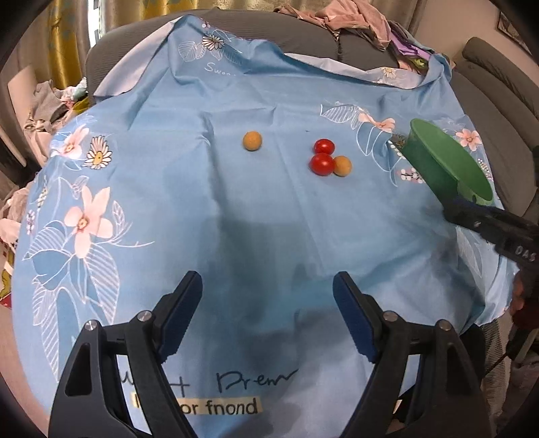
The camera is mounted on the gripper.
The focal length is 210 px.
**Find the true width of the red tomato near (322, 164).
A) 6.1 cm
B) 1.5 cm
C) 3.0 cm**
C) 3.0 cm

**Depth of the green bowl from the viewer?
A) 33.7 cm
B) 21.8 cm**
B) 21.8 cm

**In the actual world, the blue flowered cloth near (150, 189) is how far from the green bowl near (425, 154)?
A) 35.3 cm
B) 77.7 cm**
A) 35.3 cm

**Between the blue flowered cloth and the red tomato near (322, 164), what's closest to the camera?
A) the blue flowered cloth
B) the red tomato**
A) the blue flowered cloth

